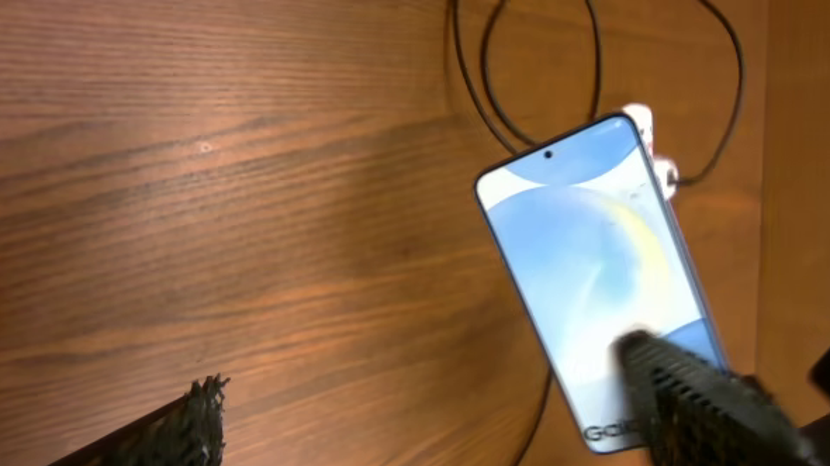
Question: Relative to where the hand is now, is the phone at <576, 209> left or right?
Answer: Right

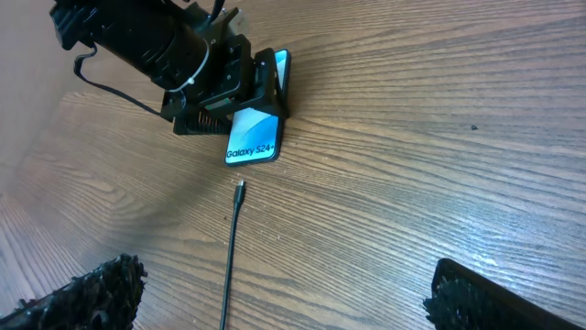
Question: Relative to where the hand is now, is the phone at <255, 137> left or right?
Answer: Left

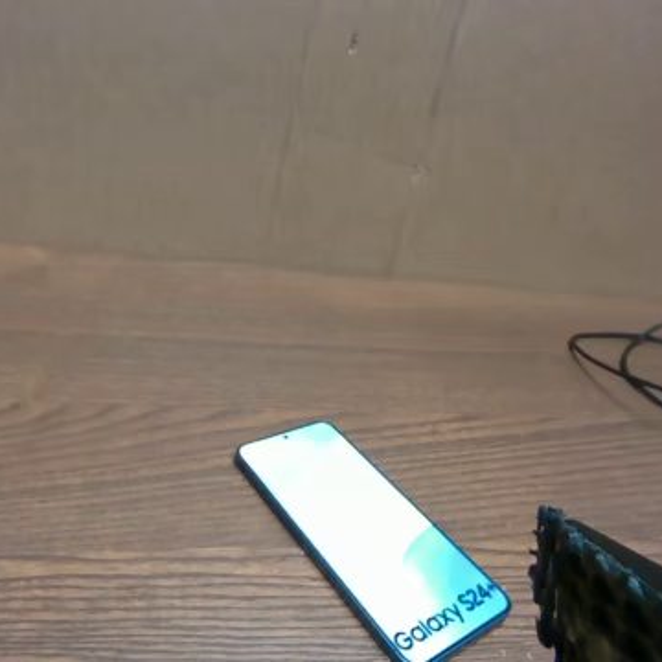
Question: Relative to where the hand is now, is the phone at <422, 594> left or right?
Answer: Right

